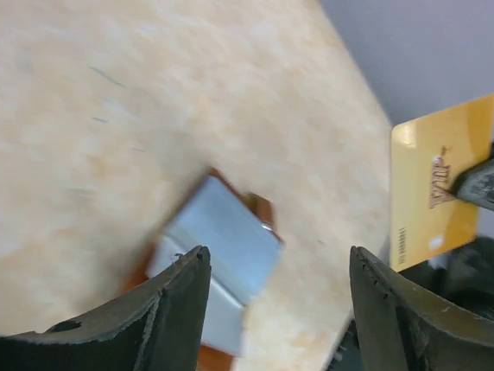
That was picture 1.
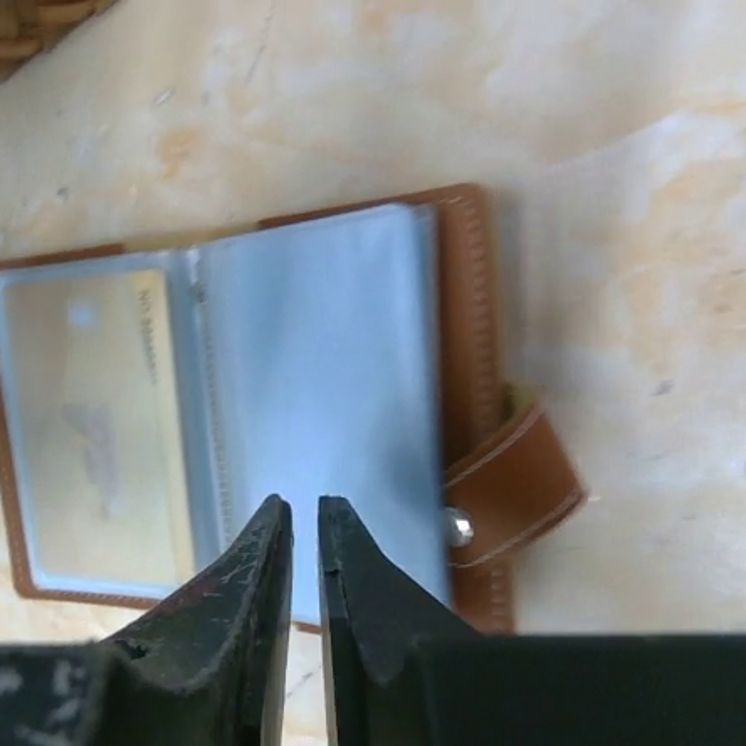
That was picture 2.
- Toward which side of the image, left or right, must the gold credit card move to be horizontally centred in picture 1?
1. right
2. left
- 2. left
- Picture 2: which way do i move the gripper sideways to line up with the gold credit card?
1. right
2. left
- 2. left
